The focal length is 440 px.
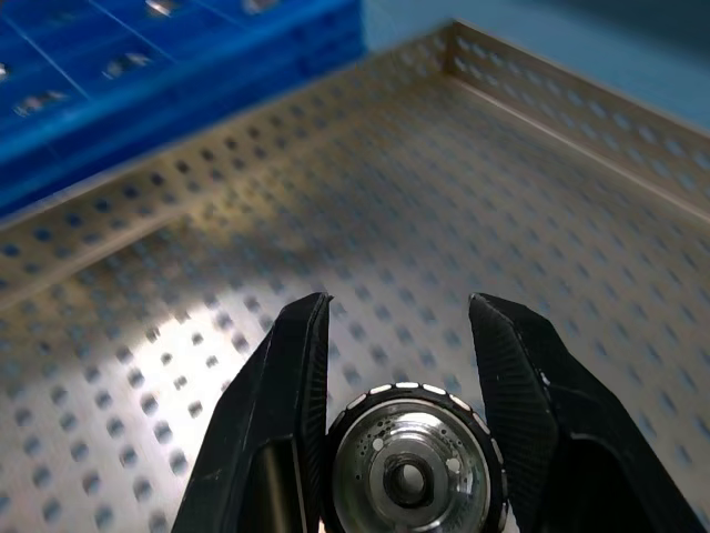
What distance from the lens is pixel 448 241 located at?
0.748 ft

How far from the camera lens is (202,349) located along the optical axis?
20.3 cm

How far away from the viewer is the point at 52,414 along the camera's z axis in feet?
0.620

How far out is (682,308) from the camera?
0.197 m

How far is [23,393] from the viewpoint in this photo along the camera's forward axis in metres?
0.195

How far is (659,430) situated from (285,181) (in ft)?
0.714

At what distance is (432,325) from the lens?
0.201m

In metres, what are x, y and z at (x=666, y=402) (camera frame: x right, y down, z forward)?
(0.131, 0.055, 0.174)

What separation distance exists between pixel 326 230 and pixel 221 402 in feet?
0.580

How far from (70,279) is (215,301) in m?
0.082

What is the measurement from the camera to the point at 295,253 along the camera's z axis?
0.230 m

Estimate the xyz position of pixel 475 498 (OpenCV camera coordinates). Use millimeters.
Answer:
(22, 40, 74)

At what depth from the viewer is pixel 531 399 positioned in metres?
0.067

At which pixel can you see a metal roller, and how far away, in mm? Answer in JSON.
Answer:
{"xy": [413, 481], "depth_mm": 75}

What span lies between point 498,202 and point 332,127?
0.386 feet

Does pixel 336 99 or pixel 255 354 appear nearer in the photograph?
pixel 255 354

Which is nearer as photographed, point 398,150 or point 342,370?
point 342,370

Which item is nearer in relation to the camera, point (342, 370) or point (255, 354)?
point (255, 354)
